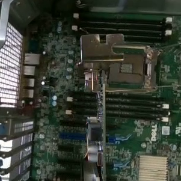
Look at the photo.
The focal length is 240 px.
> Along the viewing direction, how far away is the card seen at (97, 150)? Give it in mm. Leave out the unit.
137
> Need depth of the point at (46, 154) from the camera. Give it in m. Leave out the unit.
0.382
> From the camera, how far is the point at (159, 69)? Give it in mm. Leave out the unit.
391
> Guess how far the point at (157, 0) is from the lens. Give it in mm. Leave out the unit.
354
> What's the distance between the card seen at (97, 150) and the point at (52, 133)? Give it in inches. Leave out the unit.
10.2
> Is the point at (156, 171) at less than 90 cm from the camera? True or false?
True.
